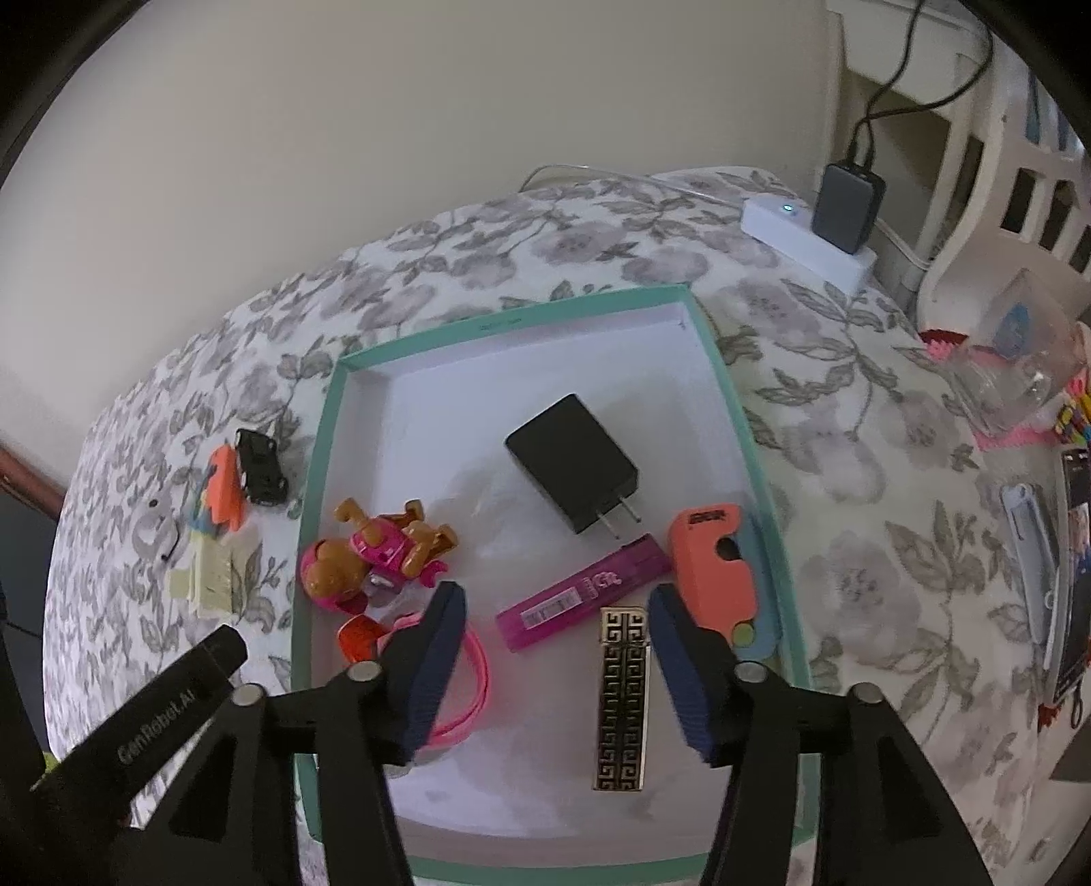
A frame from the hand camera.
Q: Find the true width of the purple lighter at (x=641, y=561).
A: 0.8 inches
Q: Whats the length of the purple lighter at (x=641, y=561)
A. 3.1 inches
B. 14.9 inches
C. 32.3 inches
D. 6.8 inches
A: A
Q: How much is the distance from the white power strip at (x=774, y=219) to the black adapter at (x=570, y=456)?
A. 5.0 inches
B. 10.6 inches
A: B
